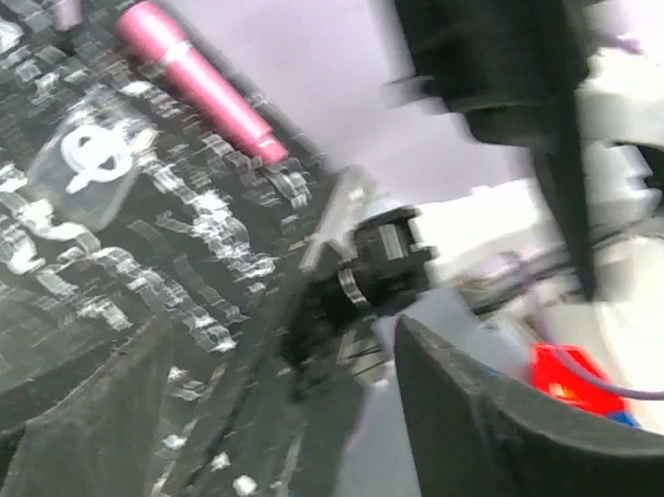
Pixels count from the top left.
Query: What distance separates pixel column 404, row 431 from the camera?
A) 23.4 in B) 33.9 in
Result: A) 23.4 in
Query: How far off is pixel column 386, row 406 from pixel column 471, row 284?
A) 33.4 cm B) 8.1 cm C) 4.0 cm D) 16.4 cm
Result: A) 33.4 cm
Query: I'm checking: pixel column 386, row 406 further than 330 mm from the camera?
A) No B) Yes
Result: B) Yes
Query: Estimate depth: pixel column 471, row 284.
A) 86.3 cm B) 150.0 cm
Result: A) 86.3 cm
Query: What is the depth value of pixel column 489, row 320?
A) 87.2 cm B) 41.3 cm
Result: A) 87.2 cm
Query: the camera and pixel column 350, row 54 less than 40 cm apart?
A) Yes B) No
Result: B) No
